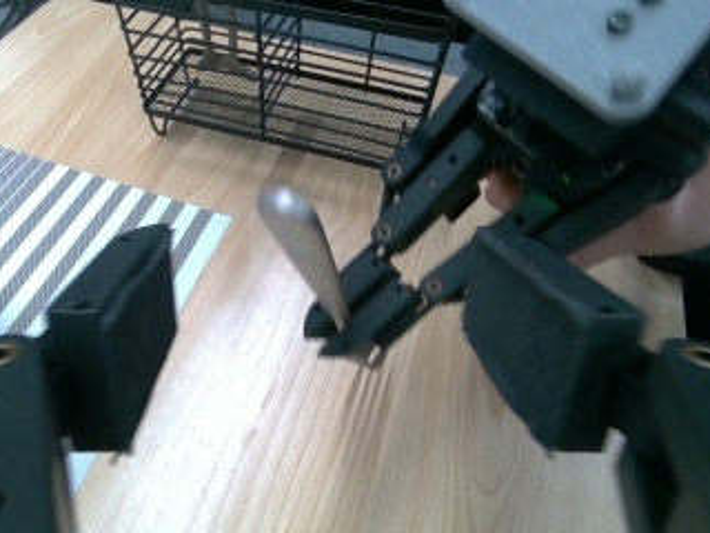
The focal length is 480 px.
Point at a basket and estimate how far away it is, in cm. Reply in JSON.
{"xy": [347, 107], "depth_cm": 39.9}
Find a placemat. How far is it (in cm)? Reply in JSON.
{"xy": [1, 218], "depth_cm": 34.1}
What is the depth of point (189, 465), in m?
0.251
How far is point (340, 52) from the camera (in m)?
0.436
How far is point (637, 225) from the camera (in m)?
0.161
